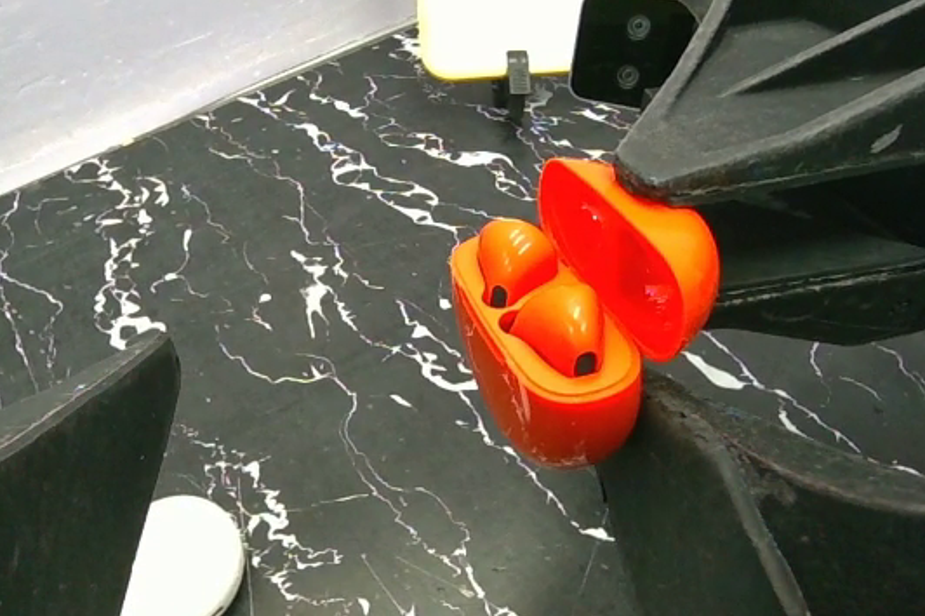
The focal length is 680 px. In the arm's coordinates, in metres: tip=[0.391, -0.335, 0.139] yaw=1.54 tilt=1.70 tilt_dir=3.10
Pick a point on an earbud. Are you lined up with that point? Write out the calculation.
Earbud: at (519, 261)
Spot straight below the gripper: (407, 600)
Error right in the picture ≈ 0.028 m
Error up in the picture ≈ -0.008 m, ignoring height (the point only appears above the landing spot because of the viewpoint)
Picture right, in the arm's axes = (cos(yaw), sin(yaw)) = (cos(1.54), sin(1.54)) = (0.031, 1.000)
Picture up, in the arm's axes = (-sin(yaw), cos(yaw)) = (-1.000, 0.031)
Move = error right · picture right + error up · picture up = 0.028 · (0.031, 1.000) + (-0.008) · (-1.000, 0.031) = (0.009, 0.028) m
Goal = tip + move = (0.391, -0.335) + (0.009, 0.028) = (0.400, -0.307) m
Length of the move = √(0.009² + 0.028²) = 0.029 m
Lined up (within 0.02 m)? 0.029 ≥ 0.02, so no
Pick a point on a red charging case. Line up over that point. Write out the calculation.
Red charging case: at (607, 287)
Spot straight below the gripper: (407, 600)
Error right in the picture ≈ 0.043 m
Error up in the picture ≈ -0.012 m, ignoring height (the point only appears above the landing spot because of the viewpoint)
Picture right, in the arm's axes = (cos(yaw), sin(yaw)) = (cos(1.54), sin(1.54)) = (0.031, 1.000)
Picture up, in the arm's axes = (-sin(yaw), cos(yaw)) = (-1.000, 0.031)
Move = error right · picture right + error up · picture up = 0.043 · (0.031, 1.000) + (-0.012) · (-1.000, 0.031) = (0.013, 0.043) m
Goal = tip + move = (0.391, -0.335) + (0.013, 0.043) = (0.404, -0.292) m
Length of the move = √(0.013² + 0.043²) = 0.045 m
Lined up before the move (within 0.02 m)? 0.045 ≥ 0.02, so no
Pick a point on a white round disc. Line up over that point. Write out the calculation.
White round disc: at (190, 562)
Spot straight below the gripper: (407, 600)
Error right in the picture ≈ -0.072 m
Error up in the picture ≈ 0.007 m
Picture right, in the arm's axes = (cos(yaw), sin(yaw)) = (cos(1.54), sin(1.54)) = (0.031, 1.000)
Picture up, in the arm's axes = (-sin(yaw), cos(yaw)) = (-1.000, 0.031)
Move = error right · picture right + error up · picture up = -0.072 · (0.031, 1.000) + 0.007 · (-1.000, 0.031) = (-0.009, -0.072) m
Goal = tip + move = (0.391, -0.335) + (-0.009, -0.072) = (0.382, -0.407) m
Length of the move = √((-0.009)² + (-0.072)²) = 0.073 m
Lined up before the move (within 0.02 m)? 0.073 ≥ 0.02, so no
